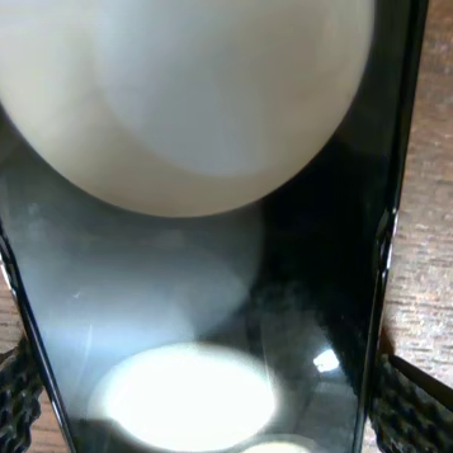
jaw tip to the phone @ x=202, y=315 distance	1.7 centimetres
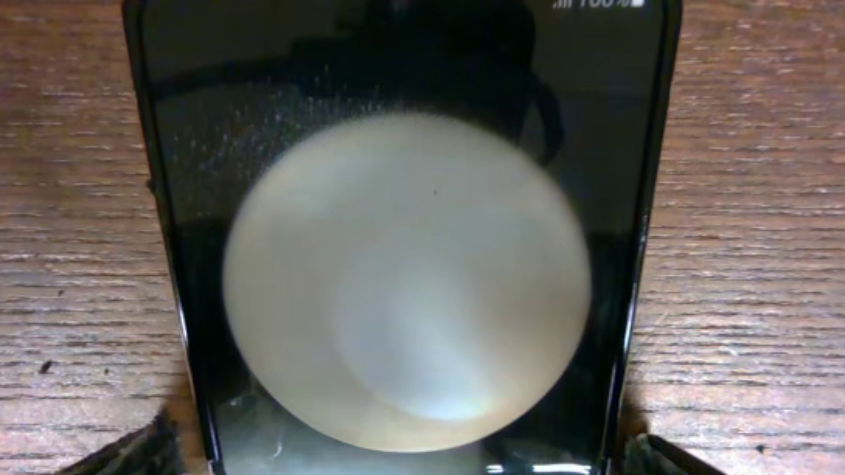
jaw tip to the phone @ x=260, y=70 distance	7.1 centimetres
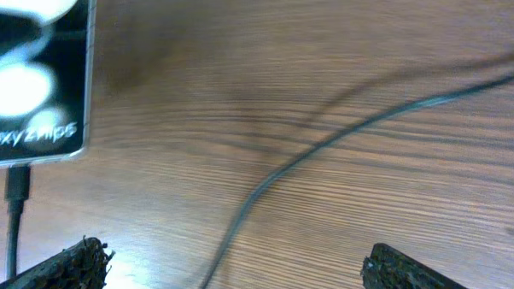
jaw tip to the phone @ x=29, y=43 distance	17.5 centimetres
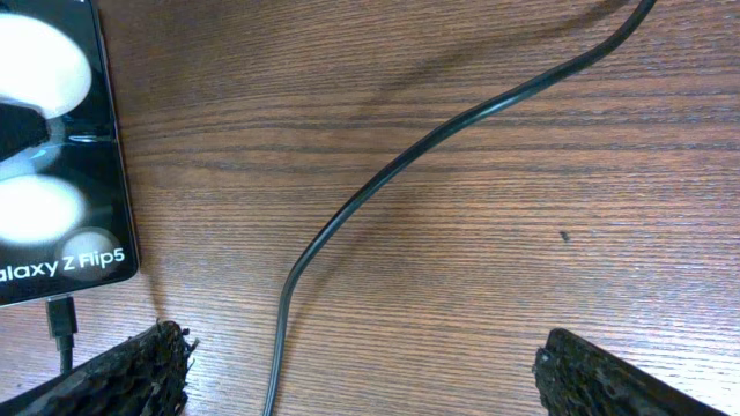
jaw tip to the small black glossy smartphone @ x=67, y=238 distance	18.4 centimetres
